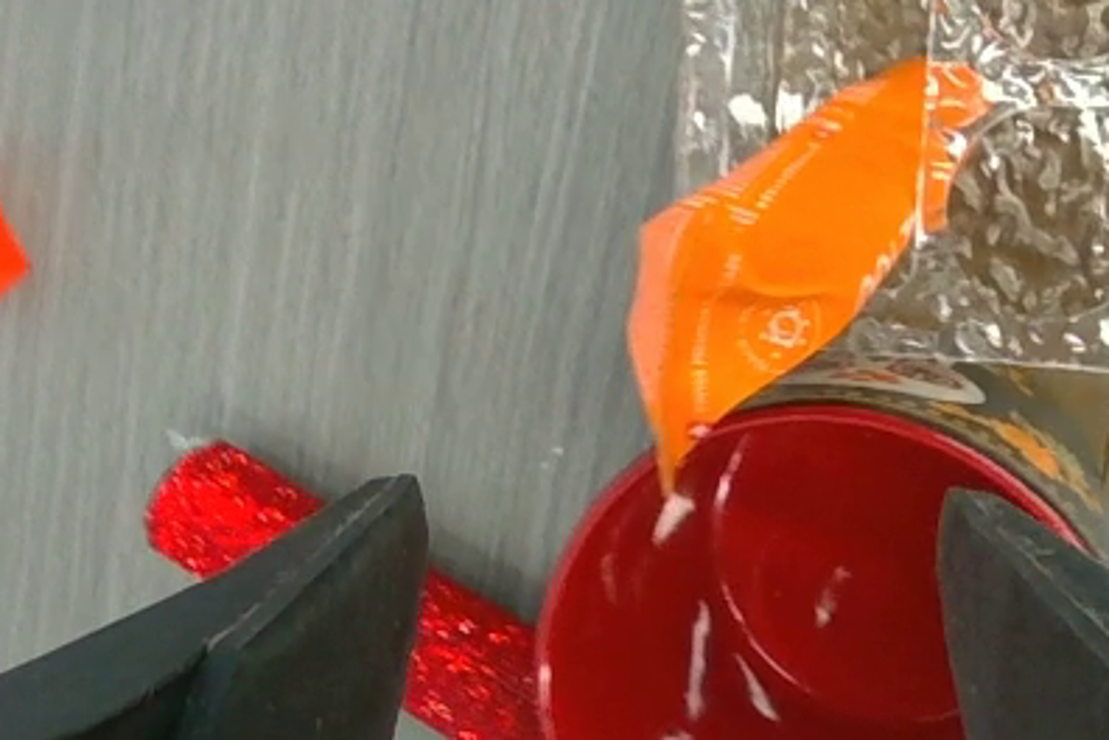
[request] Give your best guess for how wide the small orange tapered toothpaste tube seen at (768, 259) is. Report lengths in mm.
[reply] 32 millimetres.
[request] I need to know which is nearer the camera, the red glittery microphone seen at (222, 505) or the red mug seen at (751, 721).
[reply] The red mug.
